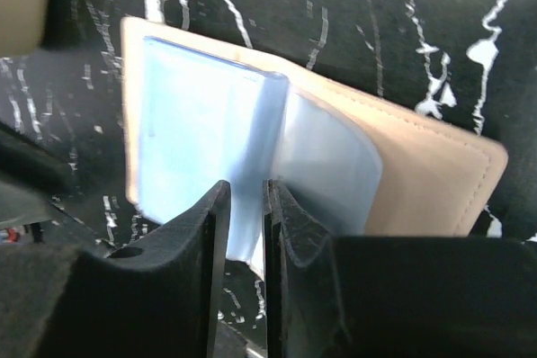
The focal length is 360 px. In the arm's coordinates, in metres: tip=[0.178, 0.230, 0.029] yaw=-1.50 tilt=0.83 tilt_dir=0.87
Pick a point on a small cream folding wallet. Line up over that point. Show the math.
Small cream folding wallet: pixel (217, 111)
Going straight down, the gripper lands at: (248, 184)
Offset right in the image ≈ -0.014 m
Offset up in the image ≈ 0.030 m
Image right, in the arm's axes = (cos(yaw), sin(yaw)) = (cos(-1.50), sin(-1.50)) = (0.071, -0.997)
Image up, in the arm's axes = (-sin(yaw), cos(yaw)) = (0.997, 0.071)
Move = offset right × image right + offset up × image up = -0.014 × (0.071, -0.997) + 0.030 × (0.997, 0.071) = (0.029, 0.016) m
New position = tip + move = (0.178, 0.230) + (0.029, 0.016) = (0.207, 0.246) m
Length of the move = √(0.029² + 0.016²) = 0.033 m
Lined up to begin with (within 0.02 m)? 0.033 ≥ 0.02, so no
